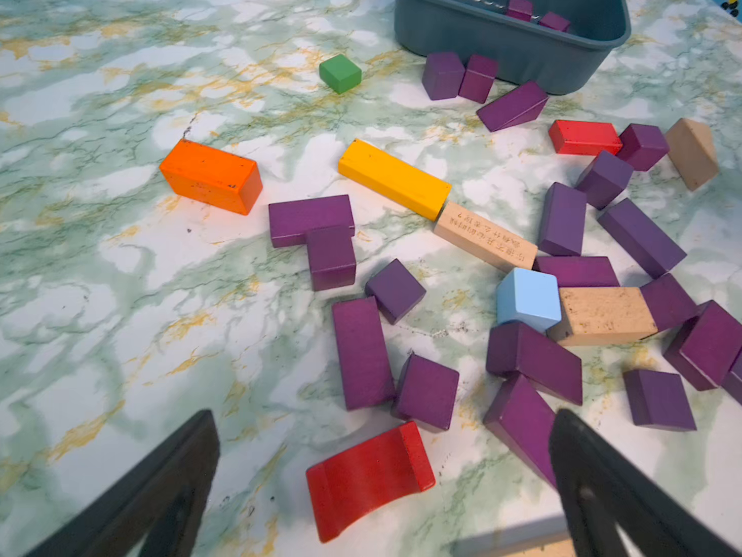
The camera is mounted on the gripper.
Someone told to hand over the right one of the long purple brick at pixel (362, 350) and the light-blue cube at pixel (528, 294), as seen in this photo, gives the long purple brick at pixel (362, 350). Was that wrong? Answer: Yes.
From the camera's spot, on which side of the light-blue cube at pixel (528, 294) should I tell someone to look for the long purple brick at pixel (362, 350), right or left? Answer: Left.
